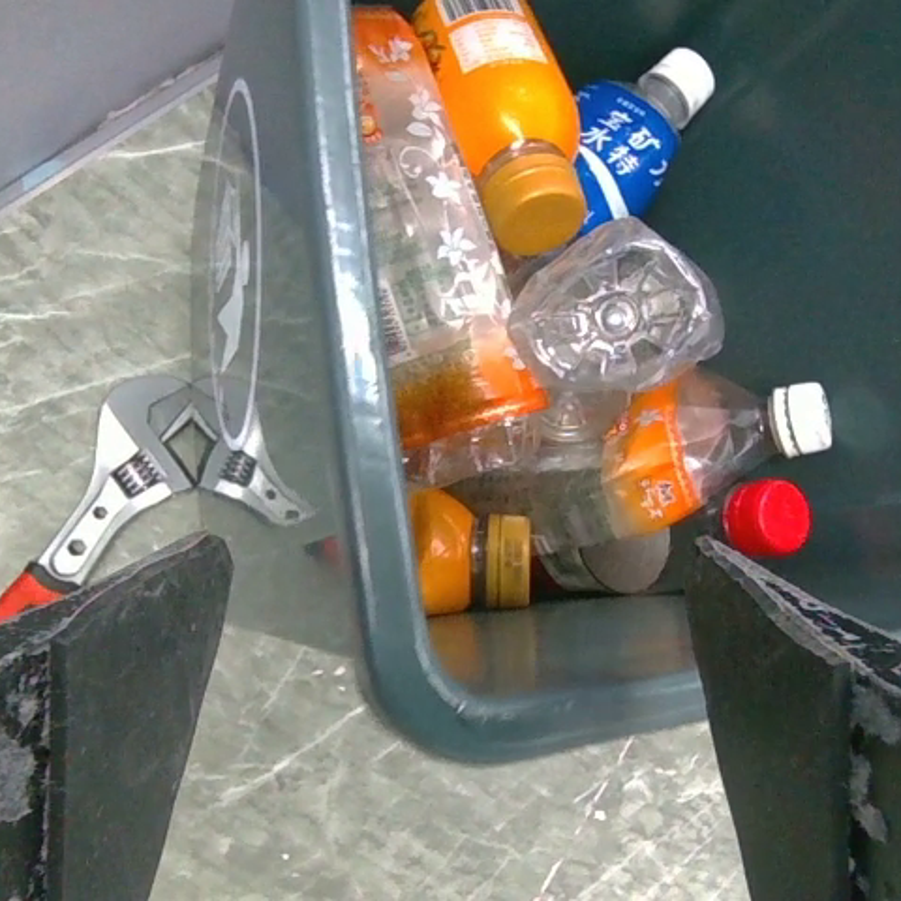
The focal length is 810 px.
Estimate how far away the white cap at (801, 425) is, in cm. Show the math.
True size ≈ 2.9 cm
Endpoints: (794, 386), (807, 452)
Apparent size = sqrt((807 - 794)^2 + (452 - 386)^2) = 67 px
Distance = focal length * true size / apparent size = 810 * 2.9 / 67 = 35.1 cm
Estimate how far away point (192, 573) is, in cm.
13.0
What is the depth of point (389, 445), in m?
0.14
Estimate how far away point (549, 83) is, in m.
0.33
